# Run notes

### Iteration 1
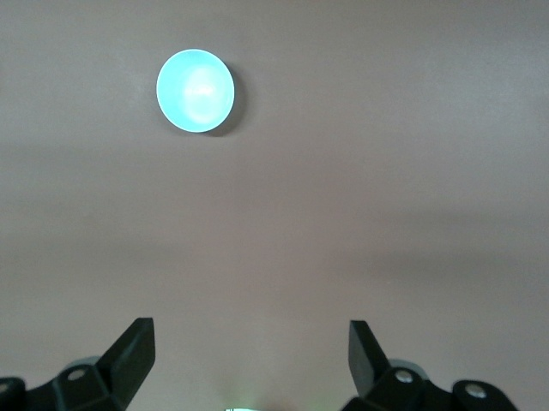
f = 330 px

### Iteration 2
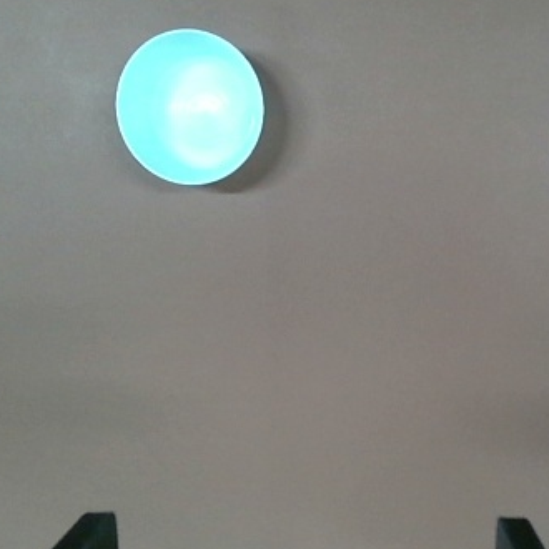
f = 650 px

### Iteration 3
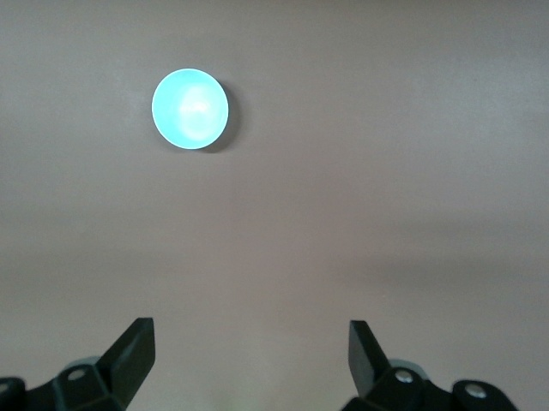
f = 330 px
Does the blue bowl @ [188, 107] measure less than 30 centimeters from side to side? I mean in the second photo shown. Yes.
